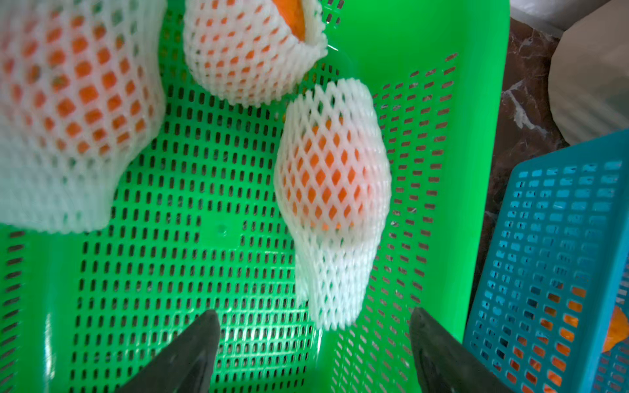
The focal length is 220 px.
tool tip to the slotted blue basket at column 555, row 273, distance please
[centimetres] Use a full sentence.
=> The slotted blue basket at column 555, row 273 sits 21.4 cm from the gripper's fingertips.
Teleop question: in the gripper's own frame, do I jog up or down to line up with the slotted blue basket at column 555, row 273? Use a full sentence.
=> To aim directly at the slotted blue basket at column 555, row 273, the end effector must shift, in its own frame, down.
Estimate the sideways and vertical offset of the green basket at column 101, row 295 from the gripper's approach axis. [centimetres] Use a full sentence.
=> The in-plane displacement from the gripper axis to the green basket at column 101, row 295 amounts to 14.2 cm left and 3.4 cm down.
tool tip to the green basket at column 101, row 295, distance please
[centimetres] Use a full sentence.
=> The green basket at column 101, row 295 sits 15.1 cm from the gripper's fingertips.
